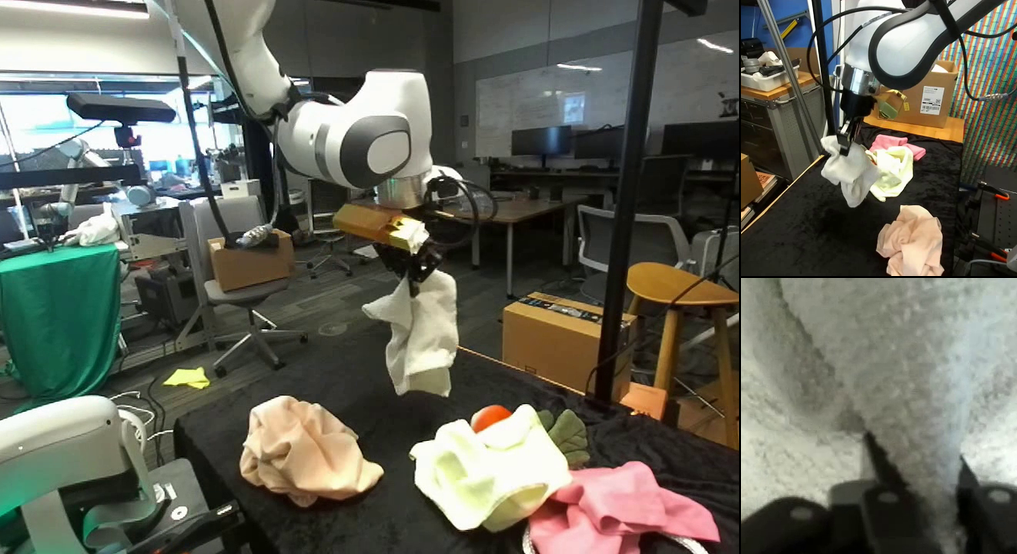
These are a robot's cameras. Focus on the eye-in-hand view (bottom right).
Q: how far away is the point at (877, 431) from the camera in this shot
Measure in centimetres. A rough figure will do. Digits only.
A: 14
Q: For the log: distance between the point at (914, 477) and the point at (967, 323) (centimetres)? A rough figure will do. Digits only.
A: 4
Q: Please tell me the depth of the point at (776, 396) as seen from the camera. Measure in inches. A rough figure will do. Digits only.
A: 6
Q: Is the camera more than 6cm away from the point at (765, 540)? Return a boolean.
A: True
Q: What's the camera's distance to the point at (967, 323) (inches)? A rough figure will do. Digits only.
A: 6
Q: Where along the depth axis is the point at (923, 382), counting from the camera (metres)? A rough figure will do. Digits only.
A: 0.14
